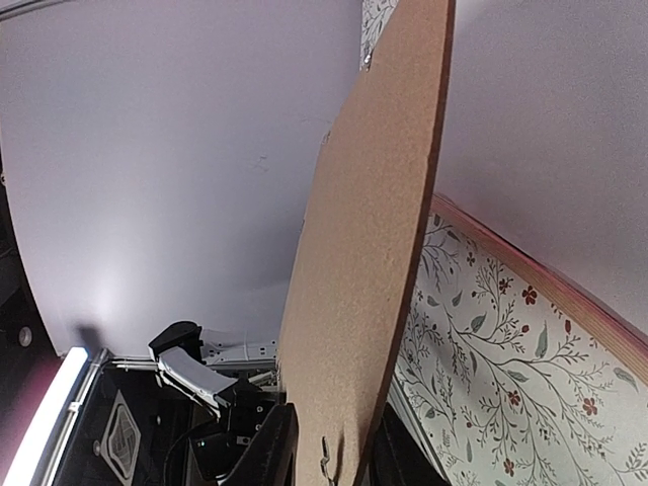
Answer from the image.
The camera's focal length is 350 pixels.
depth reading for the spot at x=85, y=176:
69.5 cm
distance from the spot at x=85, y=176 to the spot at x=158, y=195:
20.4 cm
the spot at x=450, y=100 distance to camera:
35.3 cm
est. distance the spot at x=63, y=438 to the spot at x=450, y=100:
99.4 cm
